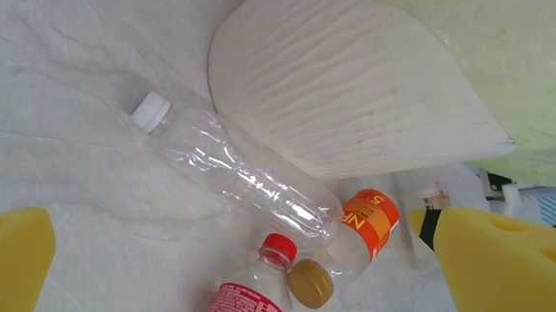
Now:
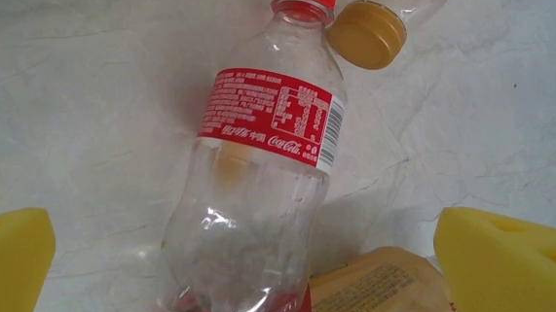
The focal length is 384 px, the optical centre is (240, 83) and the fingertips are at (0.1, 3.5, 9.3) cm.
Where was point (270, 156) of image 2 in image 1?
out of view
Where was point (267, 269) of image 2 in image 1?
out of view
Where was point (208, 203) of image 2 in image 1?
out of view
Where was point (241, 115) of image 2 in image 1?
out of view
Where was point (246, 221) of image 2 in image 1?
out of view
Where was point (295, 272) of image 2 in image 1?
out of view
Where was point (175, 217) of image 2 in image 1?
out of view
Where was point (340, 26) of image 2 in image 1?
[295, 273]
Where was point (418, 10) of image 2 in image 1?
[345, 274]
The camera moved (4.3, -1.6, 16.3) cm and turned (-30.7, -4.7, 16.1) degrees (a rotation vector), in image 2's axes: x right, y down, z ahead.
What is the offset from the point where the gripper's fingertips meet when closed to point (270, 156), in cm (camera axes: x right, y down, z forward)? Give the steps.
Match in image 1: out of view, so can't triangulate
Depth by eye ≈ 14.4 cm
Right of the camera = (x − centre x) × depth ÷ focal length = (270 − 240) × 14.4 ÷ 384 = 1.1 cm
Down from the camera = (y − centre y) × depth ÷ focal length = (156 − 83) × 14.4 ÷ 384 = 2.7 cm
Offset = (right, down, depth) − fingertips = (1.1, 2.7, 14.4) − (0.1, 3.5, 9.3) = (1.0, -0.8, 5.1) cm
Is that point where the fingertips would close? no
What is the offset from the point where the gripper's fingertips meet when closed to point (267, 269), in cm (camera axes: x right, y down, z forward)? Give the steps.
Match in image 1: out of view, so can't triangulate
Depth by eye ≈ 14.3 cm
Right of the camera = (x − centre x) × depth ÷ focal length = (267 − 240) × 14.3 ÷ 384 = 1.0 cm
Down from the camera = (y − centre y) × depth ÷ focal length = (269 − 83) × 14.3 ÷ 384 = 6.9 cm
Offset = (right, down, depth) − fingertips = (1.0, 6.9, 14.3) − (0.1, 3.5, 9.3) = (0.9, 3.4, 5.0) cm
Is that point where the fingertips would close? no
